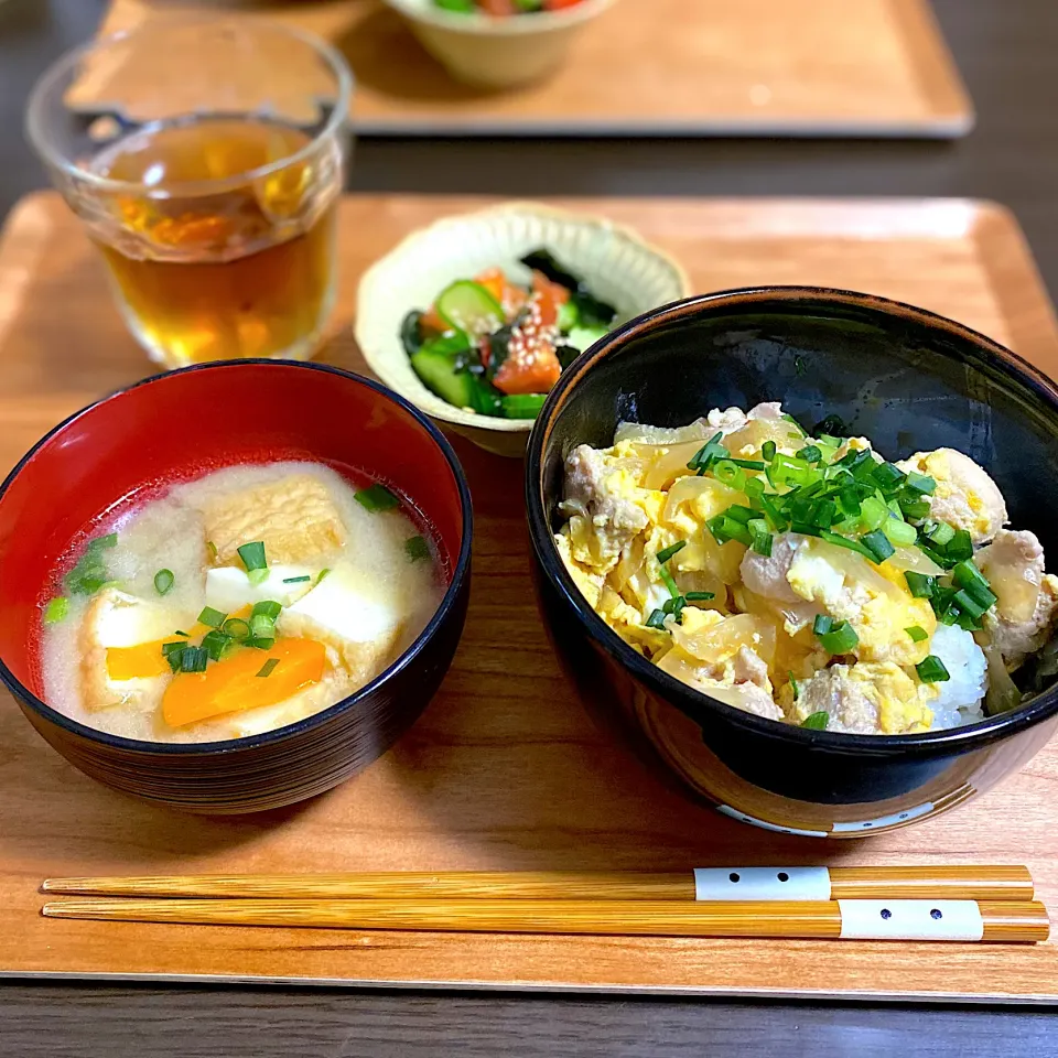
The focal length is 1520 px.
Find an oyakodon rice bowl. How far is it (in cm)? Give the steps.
Pixel: (810, 570)
Edge pixels: (563, 504), (1048, 636)
Apparent size = √((1048 − 563)² + (636 − 504)²) = 503 px
Physical size ≈ 11.6 cm
Distance = focal length × physical size ÷ apparent size = 1520 × 11.6 ÷ 503 = 35.1 cm
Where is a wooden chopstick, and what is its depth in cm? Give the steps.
Pixel: (606, 915)
Edge pixels: (51, 907), (1046, 922)
Apparent size = √((1046 − 51)² + (922 − 907)²) = 995 px
Physical size ≈ 22.5 cm
Distance = focal length × physical size ÷ apparent size = 1520 × 22.5 ÷ 995 = 34.4 cm
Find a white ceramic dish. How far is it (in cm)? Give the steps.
Pixel: (500, 248)
Edge pixels: (358, 337), (662, 251)
Apparent size = √((662 − 358)² + (337 − 251)²) = 316 px
Physical size ≈ 9.8 cm
Distance = focal length × physical size ÷ apparent size = 1520 × 9.8 ÷ 316 = 47.1 cm
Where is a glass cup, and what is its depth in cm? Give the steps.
Pixel: (205, 180)
Edge pixels: (146, 21), (271, 355)
Apparent size = √((271 − 146)² + (355 − 21)²) = 357 px
Physical size ≈ 11.3 cm
Distance = focal length × physical size ÷ apparent size = 1520 × 11.3 ÷ 357 = 48.1 cm
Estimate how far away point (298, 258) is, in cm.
46.6
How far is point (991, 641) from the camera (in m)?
0.349
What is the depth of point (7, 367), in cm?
48.2
